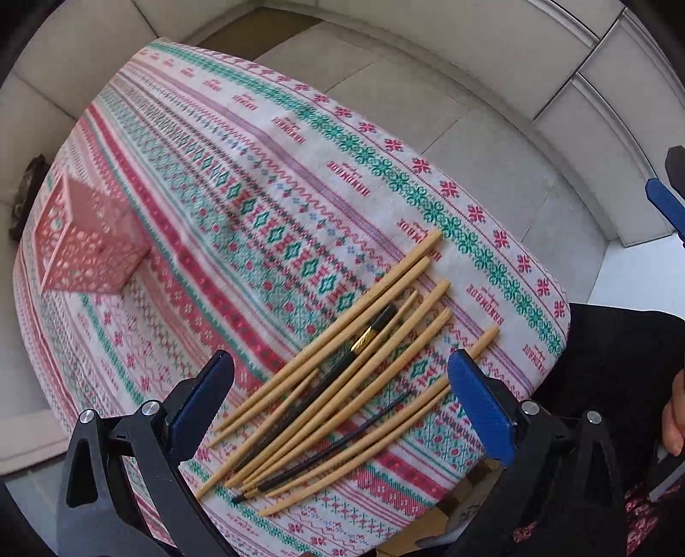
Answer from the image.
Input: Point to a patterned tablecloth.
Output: column 265, row 180
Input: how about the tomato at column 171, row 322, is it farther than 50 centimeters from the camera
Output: not in this picture
